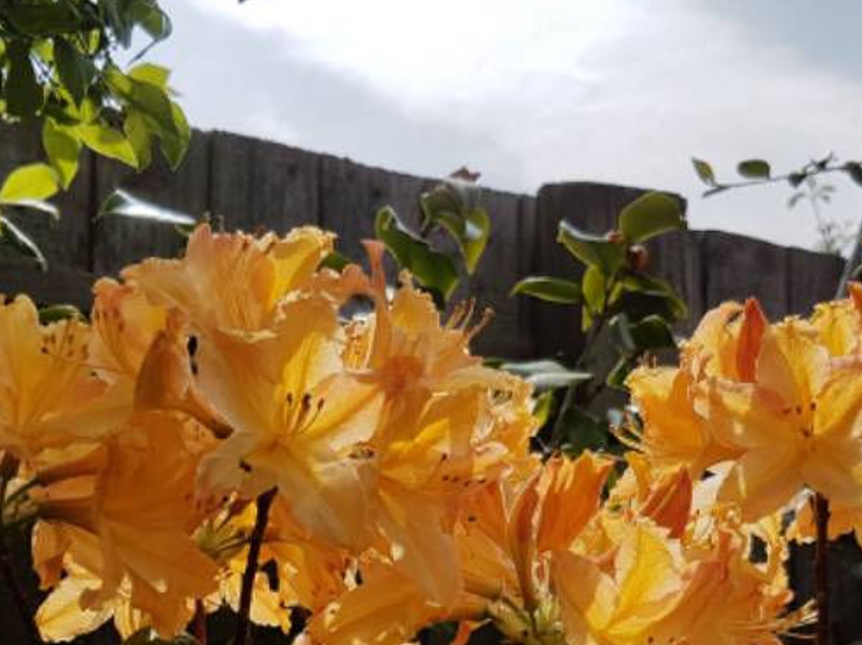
To pick up the orange azalea flower seen at (294, 425), how wide is it across (mm)?
Answer:
about 75 mm
How far off is the orange azalea flower seen at (294, 425) from whoever took this picture (mm)?
Answer:
about 761 mm
